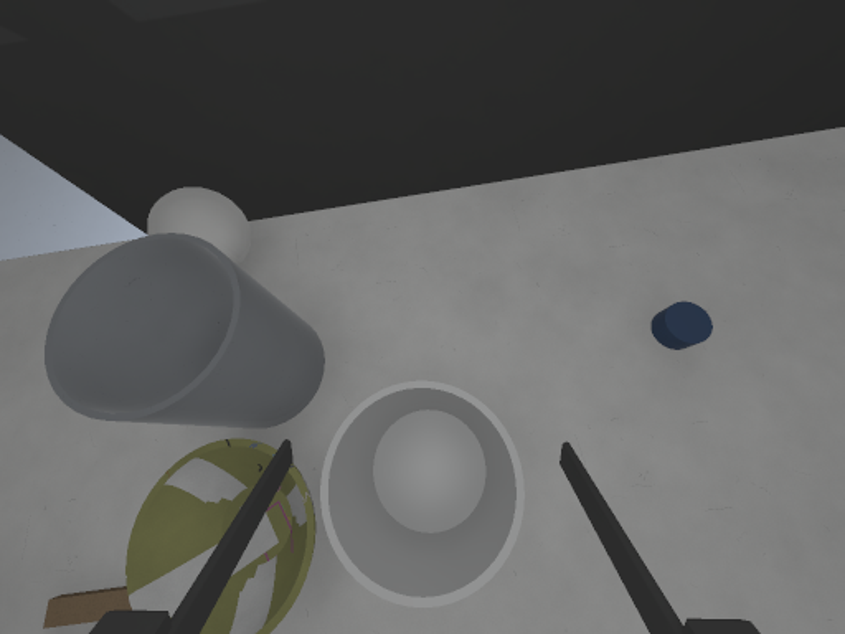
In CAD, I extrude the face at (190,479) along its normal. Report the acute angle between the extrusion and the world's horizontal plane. 28°
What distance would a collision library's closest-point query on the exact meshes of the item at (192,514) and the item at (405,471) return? 21 mm
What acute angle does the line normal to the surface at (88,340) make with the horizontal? 0°
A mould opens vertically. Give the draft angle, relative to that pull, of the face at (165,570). 30°
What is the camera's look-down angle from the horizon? 70°
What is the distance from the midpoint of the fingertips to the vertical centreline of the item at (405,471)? 14 mm
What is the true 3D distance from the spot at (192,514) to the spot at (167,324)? 119 mm
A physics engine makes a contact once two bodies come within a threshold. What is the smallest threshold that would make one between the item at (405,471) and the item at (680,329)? 143 mm
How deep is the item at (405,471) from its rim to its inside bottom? 81 mm
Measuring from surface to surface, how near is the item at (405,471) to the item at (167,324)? 52 mm
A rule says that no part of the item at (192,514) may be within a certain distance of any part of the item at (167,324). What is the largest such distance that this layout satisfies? 7 mm
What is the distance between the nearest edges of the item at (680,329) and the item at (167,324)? 242 mm
